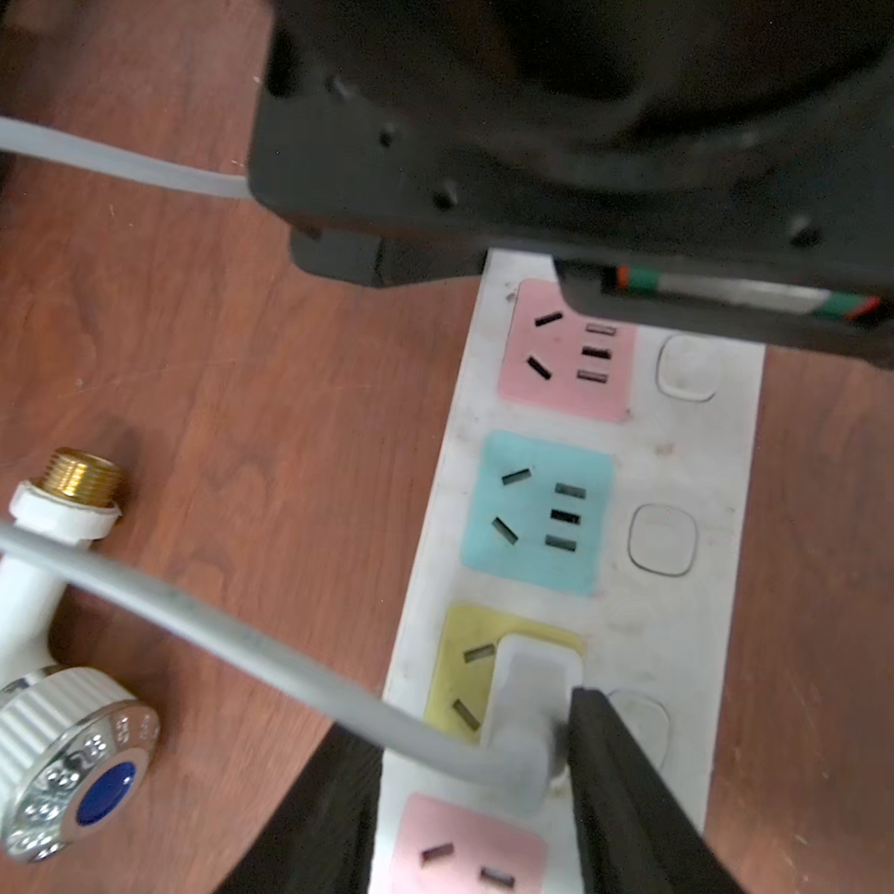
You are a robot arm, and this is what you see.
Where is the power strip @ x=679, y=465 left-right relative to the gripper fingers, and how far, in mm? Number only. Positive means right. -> +46
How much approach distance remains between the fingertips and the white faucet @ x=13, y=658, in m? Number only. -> 0.041
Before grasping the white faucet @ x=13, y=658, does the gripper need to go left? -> Yes.
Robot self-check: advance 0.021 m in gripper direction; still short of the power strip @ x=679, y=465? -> Yes.
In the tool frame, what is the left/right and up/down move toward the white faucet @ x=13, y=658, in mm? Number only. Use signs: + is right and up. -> -140, -30
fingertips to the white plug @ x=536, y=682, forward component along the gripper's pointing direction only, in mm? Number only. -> 12
